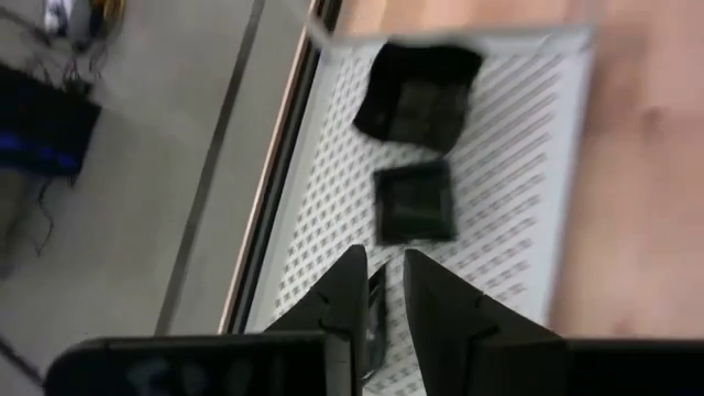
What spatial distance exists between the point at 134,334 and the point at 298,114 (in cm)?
179.4

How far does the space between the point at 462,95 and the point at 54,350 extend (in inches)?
99.28

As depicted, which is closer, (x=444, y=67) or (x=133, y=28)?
(x=444, y=67)

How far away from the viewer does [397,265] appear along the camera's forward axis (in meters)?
0.285

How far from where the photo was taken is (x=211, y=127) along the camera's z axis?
175.8 centimetres

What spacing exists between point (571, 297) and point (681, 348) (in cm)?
23.0

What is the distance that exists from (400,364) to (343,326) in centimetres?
23.2

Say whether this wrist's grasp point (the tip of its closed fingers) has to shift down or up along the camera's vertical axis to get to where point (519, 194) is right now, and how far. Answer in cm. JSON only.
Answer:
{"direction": "up", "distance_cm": 2.4}

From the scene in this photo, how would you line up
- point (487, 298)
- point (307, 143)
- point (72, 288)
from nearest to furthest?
1. point (487, 298)
2. point (307, 143)
3. point (72, 288)

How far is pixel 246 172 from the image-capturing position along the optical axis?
5.209ft

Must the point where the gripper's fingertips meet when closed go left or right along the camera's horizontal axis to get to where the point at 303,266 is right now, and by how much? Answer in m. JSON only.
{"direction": "left", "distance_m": 0.057}

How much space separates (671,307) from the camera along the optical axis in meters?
0.210

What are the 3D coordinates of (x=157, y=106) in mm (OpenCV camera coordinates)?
(-1112, -534, 1993)

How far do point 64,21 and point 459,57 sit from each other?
3075 millimetres

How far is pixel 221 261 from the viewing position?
60.38 inches

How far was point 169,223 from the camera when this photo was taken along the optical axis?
68.28 inches

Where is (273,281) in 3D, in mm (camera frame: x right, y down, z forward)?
(-76, 75, 333)

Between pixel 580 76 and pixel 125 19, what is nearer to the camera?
pixel 580 76

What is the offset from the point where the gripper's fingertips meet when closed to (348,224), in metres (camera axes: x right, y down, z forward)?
(-0.016, 0.002, 0.202)

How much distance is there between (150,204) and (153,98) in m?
0.643

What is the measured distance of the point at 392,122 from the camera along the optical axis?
11.26 inches

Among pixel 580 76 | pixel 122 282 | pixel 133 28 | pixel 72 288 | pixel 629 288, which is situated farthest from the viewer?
pixel 133 28

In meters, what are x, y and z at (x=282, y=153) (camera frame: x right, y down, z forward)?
(-0.071, -0.046, 0.347)

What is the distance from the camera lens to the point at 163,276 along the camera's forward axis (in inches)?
65.90

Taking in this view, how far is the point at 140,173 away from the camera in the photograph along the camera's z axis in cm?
192.9

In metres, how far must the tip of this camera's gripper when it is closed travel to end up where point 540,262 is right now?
0.178

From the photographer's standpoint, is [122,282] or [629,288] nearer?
[629,288]
